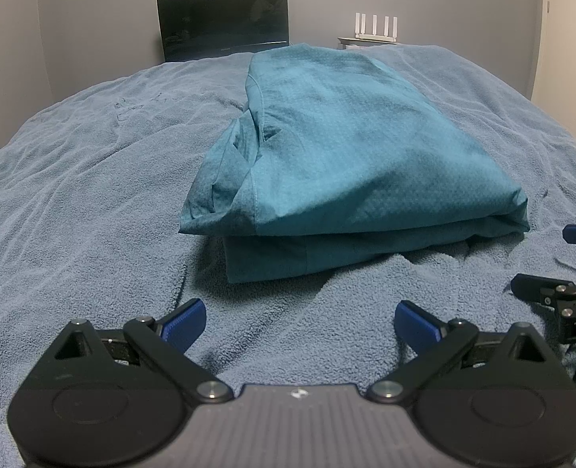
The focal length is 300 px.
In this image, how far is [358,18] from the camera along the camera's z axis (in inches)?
58.45

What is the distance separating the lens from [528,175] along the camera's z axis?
0.334 meters

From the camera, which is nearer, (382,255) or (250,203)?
(250,203)

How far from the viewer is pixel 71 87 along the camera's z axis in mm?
1540

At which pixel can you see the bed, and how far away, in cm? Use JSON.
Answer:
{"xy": [92, 188], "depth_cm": 31.3}

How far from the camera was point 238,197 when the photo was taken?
0.600 ft

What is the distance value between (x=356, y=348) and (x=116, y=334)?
5.62 inches

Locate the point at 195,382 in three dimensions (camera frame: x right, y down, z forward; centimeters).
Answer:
(-2.3, 3.7, 6.5)

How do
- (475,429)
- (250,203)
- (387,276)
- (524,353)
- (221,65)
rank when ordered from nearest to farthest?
(475,429)
(524,353)
(250,203)
(387,276)
(221,65)

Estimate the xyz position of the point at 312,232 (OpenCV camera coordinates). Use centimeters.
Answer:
(1.6, -0.1, 19.5)

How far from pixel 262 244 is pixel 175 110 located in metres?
0.471

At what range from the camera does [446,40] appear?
153.5 centimetres

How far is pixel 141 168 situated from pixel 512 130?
0.673 metres

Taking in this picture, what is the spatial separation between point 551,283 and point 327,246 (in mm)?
185

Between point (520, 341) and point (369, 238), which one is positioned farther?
point (369, 238)

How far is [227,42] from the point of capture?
4.791ft

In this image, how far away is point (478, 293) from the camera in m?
0.207

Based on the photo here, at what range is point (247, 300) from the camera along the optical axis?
22.3 centimetres
